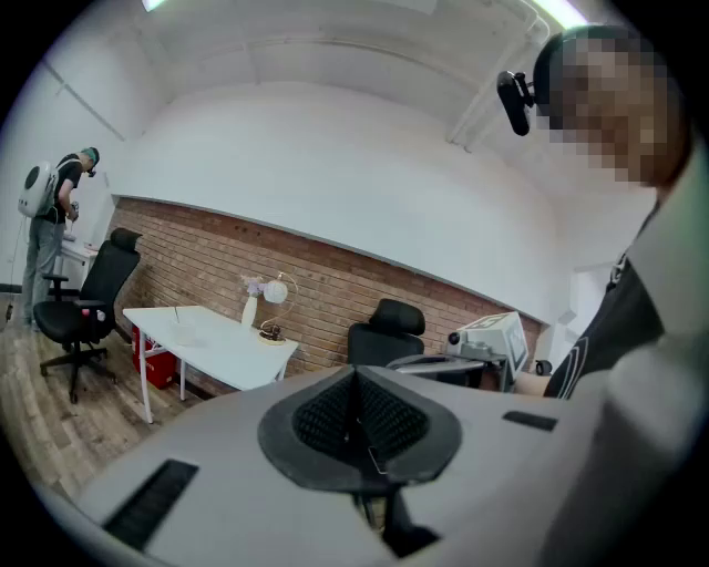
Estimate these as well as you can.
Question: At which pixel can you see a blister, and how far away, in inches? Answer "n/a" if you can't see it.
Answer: n/a

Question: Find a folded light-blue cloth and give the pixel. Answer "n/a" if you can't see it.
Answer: n/a

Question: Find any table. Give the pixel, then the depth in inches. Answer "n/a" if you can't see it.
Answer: (212, 343), 24 inches

